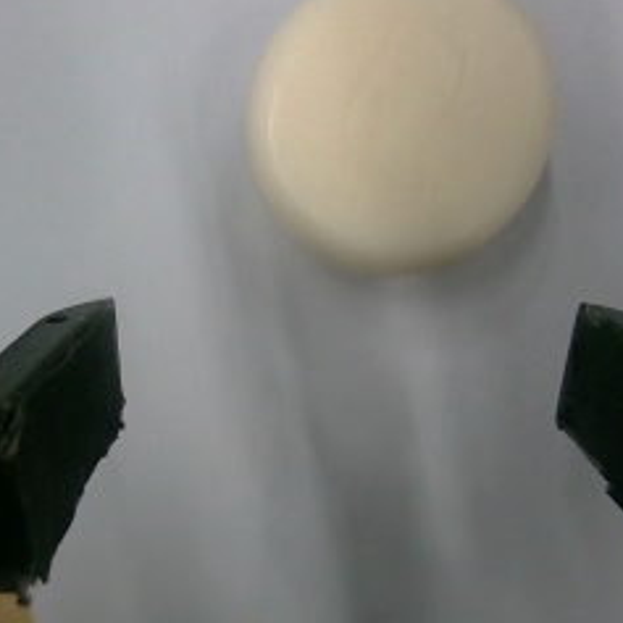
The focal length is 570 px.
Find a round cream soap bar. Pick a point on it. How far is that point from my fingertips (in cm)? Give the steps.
Where the fingertips would meet: at (328, 340), depth ≈ 11.2 cm
Round cream soap bar: at (400, 122), depth ≈ 11.5 cm
Forward = object depth - fingertip depth = 11.5 - 11.2 = 0.3 cm
Right of the fingertips ≈ 1.5 cm
Down from the fingertips ≈ -4.4 cm
Distance = √(forward² + right² + down²) = √(0.3² + 1.5² + (-4.4)²) = 4.7 cm
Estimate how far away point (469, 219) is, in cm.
11.8
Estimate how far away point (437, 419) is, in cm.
15.9
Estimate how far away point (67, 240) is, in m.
0.16
